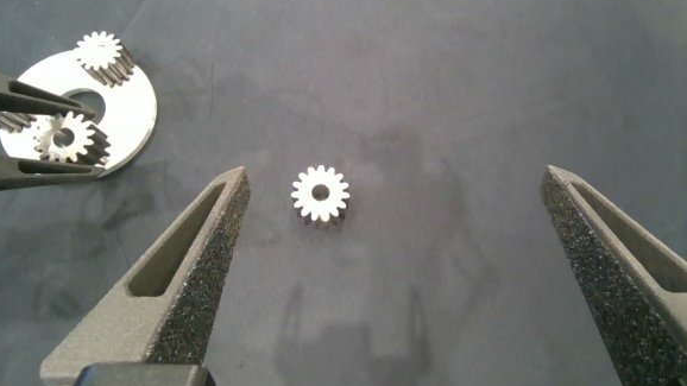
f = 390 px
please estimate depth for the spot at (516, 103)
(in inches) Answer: 15.8 inches
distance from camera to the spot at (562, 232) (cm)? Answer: 11.1 centimetres
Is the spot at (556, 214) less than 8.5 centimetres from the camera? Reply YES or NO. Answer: NO
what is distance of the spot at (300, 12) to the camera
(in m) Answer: 0.429 metres
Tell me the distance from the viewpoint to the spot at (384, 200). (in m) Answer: 0.366 metres
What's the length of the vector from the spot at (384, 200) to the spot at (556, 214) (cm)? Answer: 25.3 centimetres
